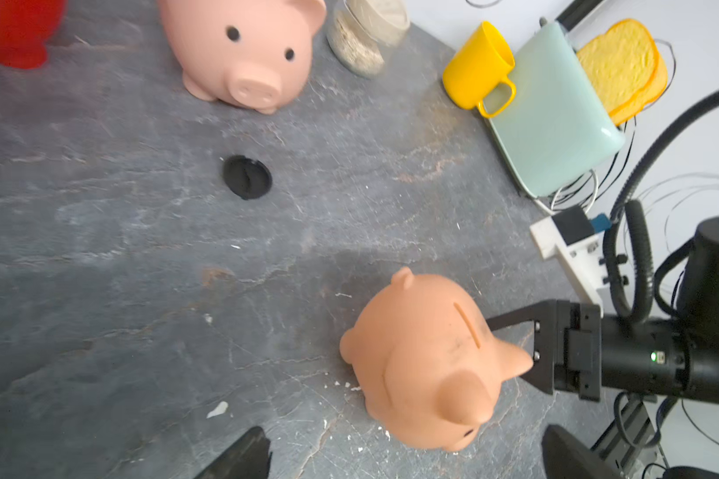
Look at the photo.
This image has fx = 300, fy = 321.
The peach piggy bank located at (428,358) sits 6.7 centimeters from the gripper's fingertips.
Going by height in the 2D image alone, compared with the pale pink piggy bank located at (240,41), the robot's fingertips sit lower.
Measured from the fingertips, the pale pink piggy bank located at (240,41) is 23.9 centimeters away.
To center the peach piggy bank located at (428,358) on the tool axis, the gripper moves 1.3 centimeters to the right and 2.8 centimeters down.
